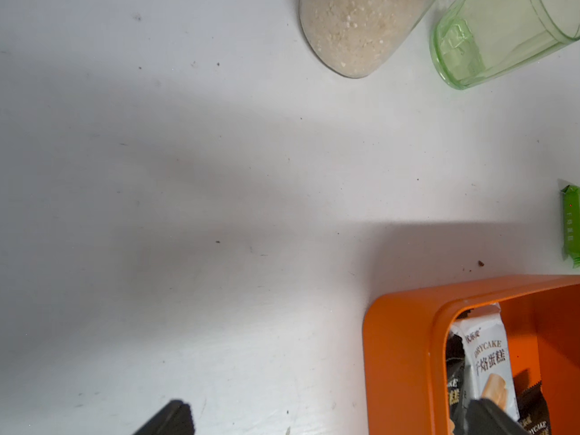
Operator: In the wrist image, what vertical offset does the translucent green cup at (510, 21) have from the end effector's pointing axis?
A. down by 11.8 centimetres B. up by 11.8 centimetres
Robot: B. up by 11.8 centimetres
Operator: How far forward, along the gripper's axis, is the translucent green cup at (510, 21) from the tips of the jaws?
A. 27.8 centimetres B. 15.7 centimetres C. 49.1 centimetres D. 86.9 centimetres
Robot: B. 15.7 centimetres
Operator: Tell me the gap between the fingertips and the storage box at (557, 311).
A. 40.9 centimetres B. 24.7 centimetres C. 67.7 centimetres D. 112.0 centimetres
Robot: B. 24.7 centimetres
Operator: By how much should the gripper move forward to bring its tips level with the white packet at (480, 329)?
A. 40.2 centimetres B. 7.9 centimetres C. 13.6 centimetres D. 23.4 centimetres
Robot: B. 7.9 centimetres
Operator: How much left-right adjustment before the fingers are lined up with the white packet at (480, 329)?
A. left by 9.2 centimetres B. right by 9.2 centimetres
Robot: B. right by 9.2 centimetres
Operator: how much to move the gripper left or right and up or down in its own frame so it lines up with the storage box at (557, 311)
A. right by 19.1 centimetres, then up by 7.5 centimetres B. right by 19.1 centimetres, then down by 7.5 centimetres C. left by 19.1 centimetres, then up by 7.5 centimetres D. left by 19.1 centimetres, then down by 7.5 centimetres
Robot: B. right by 19.1 centimetres, then down by 7.5 centimetres
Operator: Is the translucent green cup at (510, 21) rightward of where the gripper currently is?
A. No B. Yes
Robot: B. Yes
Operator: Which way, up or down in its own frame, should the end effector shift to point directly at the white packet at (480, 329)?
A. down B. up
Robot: A. down
